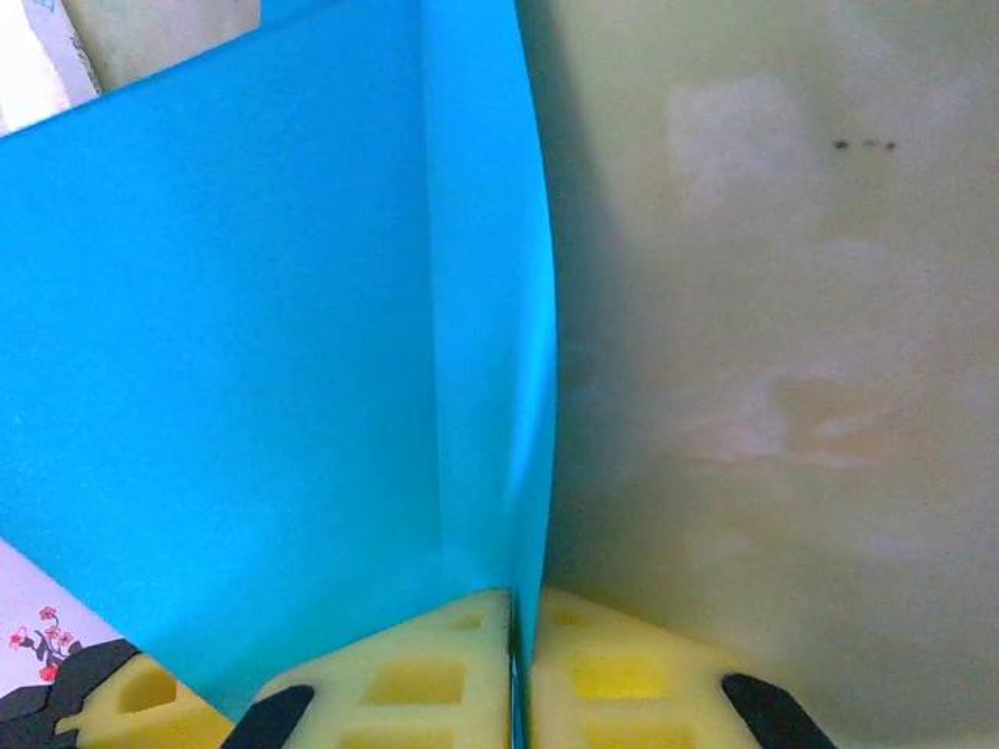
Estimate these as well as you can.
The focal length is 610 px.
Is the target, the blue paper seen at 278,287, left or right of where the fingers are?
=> Left, no doubt.
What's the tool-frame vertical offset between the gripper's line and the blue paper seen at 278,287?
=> Just 51 millimeters up.
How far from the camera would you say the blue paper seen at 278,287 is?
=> Looks like 72 millimeters.
